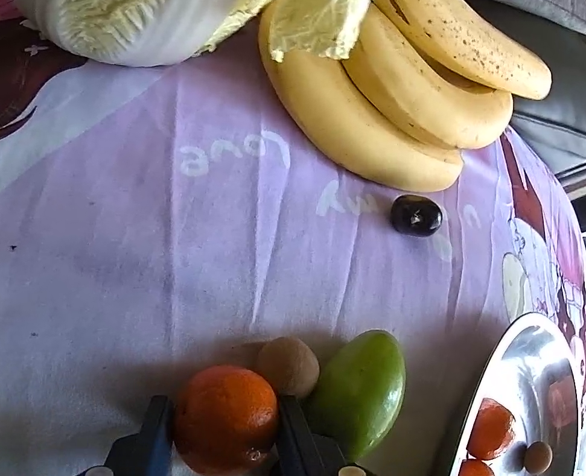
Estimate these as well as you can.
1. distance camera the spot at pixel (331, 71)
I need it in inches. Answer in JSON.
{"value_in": 6.1}
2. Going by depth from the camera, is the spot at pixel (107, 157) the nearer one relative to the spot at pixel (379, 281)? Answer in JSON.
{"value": true}
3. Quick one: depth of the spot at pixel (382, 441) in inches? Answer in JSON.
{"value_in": 5.8}
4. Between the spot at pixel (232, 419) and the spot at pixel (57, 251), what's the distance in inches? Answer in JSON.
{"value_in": 3.2}
